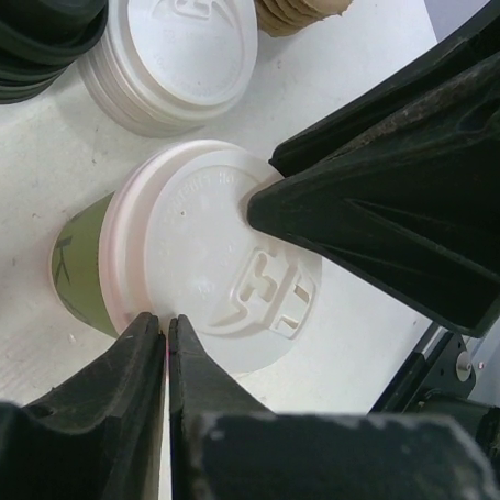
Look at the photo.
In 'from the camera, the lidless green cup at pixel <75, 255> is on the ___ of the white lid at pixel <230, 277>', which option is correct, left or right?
left
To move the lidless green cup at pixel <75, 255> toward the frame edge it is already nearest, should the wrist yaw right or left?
right
